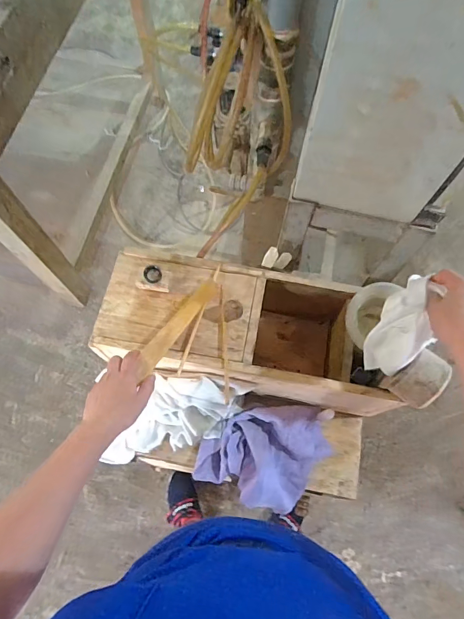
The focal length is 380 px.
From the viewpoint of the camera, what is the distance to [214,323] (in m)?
0.647

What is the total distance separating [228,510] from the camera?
3.970 feet

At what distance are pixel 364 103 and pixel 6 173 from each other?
5.066ft

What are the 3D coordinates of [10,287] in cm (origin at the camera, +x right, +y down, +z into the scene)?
(-84.4, -8.4, 144.5)

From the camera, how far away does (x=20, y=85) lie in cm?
86.7

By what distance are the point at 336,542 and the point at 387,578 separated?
0.173 meters

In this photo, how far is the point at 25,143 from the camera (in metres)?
1.554

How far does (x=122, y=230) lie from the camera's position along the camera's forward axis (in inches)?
62.40

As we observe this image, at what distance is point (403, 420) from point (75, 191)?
158.1cm

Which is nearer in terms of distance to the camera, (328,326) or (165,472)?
(328,326)

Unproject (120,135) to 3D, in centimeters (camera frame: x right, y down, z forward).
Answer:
(-44.4, -69.1, 150.2)

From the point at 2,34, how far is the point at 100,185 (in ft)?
2.123

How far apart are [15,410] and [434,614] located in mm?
1451

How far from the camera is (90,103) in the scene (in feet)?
5.824

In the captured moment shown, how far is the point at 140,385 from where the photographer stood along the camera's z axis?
553mm

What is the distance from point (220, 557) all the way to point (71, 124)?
6.267 ft

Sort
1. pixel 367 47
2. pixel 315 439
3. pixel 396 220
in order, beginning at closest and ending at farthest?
pixel 367 47 < pixel 396 220 < pixel 315 439

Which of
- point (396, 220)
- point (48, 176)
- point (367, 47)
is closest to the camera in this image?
point (367, 47)

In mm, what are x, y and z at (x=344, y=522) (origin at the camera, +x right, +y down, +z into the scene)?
(357, 673, 1210)

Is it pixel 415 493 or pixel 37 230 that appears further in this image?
pixel 415 493

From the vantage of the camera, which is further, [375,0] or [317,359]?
[317,359]

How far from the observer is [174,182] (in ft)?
5.558

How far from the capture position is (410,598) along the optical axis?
114.3 cm
